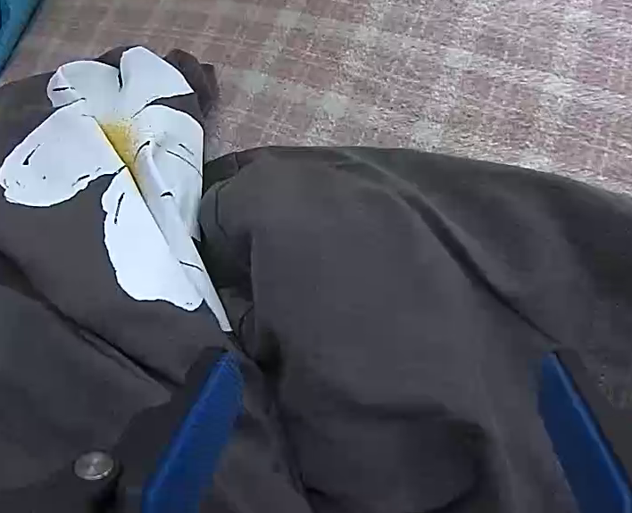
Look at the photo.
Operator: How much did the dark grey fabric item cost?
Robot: Can't tell from the photo
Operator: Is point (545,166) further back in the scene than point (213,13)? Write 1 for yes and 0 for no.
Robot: 0
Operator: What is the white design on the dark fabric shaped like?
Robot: A flower with petals
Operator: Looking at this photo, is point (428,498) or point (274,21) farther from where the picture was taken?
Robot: point (274,21)
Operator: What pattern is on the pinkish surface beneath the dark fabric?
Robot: It has a plaid pattern of crossing pale lines.
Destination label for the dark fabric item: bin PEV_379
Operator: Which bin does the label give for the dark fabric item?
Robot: The label gives bin PEV_379.
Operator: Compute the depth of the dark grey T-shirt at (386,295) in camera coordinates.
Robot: 18.7 centimetres
